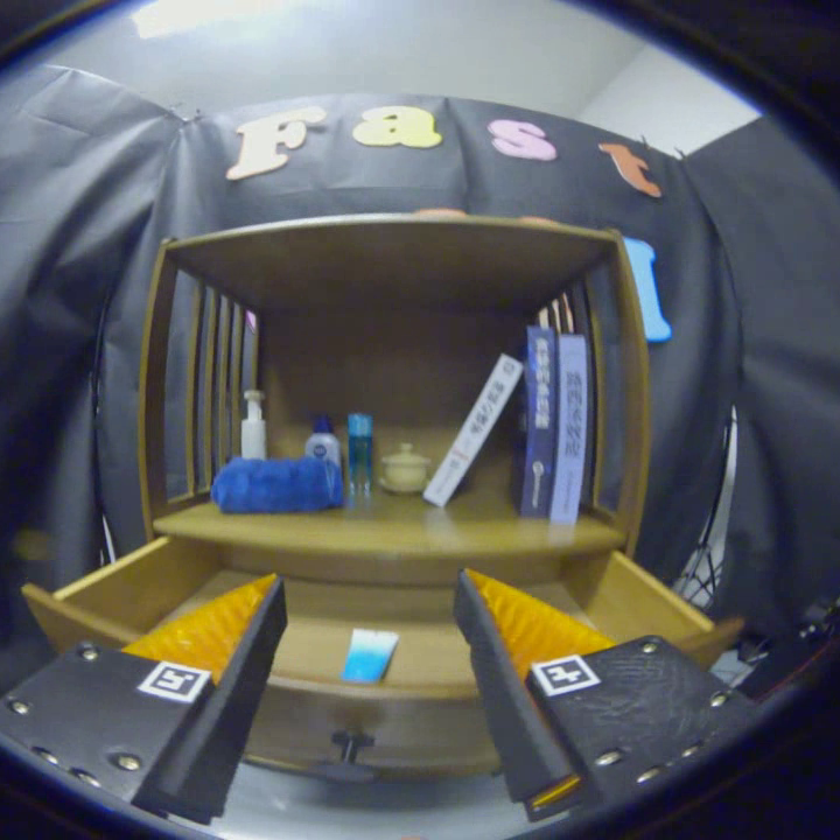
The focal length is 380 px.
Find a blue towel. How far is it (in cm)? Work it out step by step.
Pixel: (257, 485)
Opposite edges: (212, 485), (342, 485)
Apparent size = 342 - 212 = 130 px
True size ≈ 16.4 cm
Depth = focal length · true size / apparent size = 380 · 16.4 / 130 = 47.9 cm
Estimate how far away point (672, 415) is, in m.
0.69
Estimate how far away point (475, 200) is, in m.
0.72
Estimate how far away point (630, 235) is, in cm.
68.7
